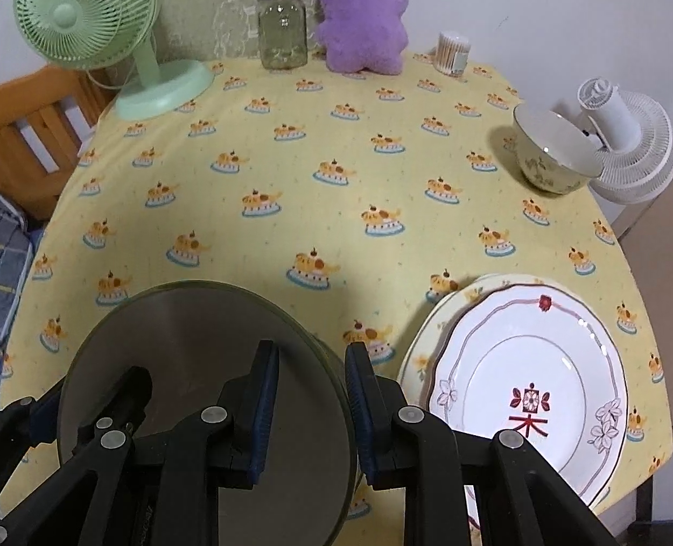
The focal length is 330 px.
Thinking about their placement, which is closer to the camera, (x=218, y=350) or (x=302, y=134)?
(x=218, y=350)

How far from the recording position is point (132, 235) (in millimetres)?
286

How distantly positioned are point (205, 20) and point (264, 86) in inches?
7.92

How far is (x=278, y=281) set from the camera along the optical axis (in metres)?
0.269

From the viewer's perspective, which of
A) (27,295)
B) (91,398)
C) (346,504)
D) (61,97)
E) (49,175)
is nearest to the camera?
(346,504)

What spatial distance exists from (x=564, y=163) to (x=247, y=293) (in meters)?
0.416

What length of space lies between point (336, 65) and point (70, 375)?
50.7 cm

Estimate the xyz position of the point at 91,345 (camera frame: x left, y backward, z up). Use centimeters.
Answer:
(10.4, -11.2, -3.2)

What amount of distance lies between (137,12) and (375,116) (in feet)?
1.073

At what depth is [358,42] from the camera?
39.9 centimetres

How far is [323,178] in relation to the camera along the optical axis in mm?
329

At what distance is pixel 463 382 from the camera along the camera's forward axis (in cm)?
19.7

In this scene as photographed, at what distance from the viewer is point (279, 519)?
0.103 meters

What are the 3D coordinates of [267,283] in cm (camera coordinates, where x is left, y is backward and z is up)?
(5.6, -26.8, -0.8)

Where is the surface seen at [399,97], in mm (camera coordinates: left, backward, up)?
(-93, -417, 246)

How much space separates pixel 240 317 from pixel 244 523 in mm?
91

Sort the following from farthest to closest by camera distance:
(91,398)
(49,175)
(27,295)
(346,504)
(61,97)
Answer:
(49,175) > (61,97) > (27,295) > (91,398) > (346,504)

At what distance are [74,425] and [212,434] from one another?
92mm

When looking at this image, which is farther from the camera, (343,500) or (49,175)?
(49,175)

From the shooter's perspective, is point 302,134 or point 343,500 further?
point 302,134

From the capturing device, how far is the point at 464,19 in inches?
17.68

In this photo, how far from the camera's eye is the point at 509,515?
4.8 centimetres

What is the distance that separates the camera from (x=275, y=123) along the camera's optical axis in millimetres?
376
